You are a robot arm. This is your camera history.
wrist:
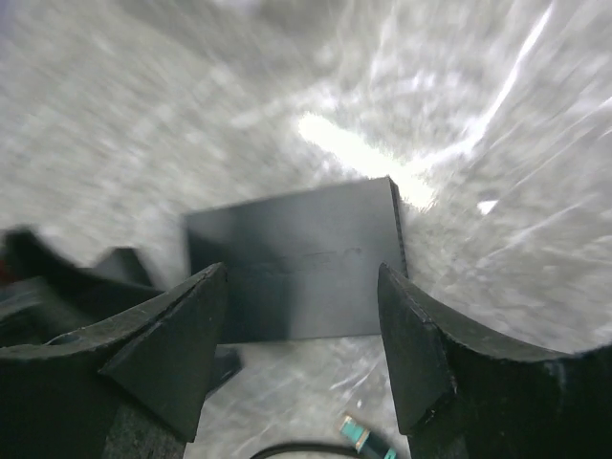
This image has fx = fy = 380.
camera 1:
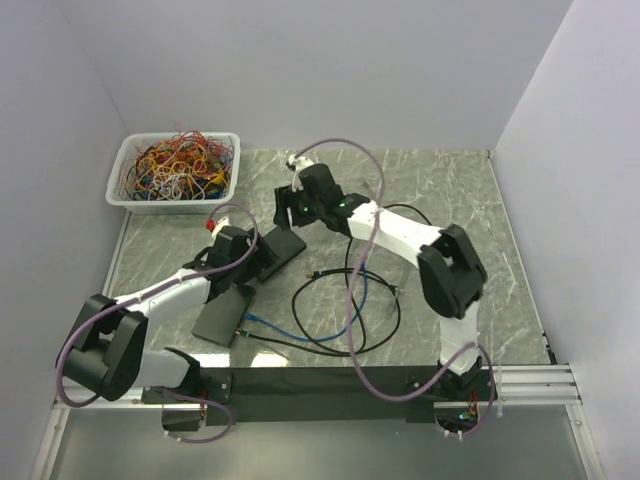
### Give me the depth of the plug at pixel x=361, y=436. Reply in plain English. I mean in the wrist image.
I'd estimate 25.5 cm.

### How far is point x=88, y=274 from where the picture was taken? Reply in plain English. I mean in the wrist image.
It's 23.8 cm away.

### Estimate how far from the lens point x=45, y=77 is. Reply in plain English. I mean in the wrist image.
I'd estimate 37.6 cm.

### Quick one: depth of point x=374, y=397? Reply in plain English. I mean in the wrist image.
Approximately 25.9 cm.

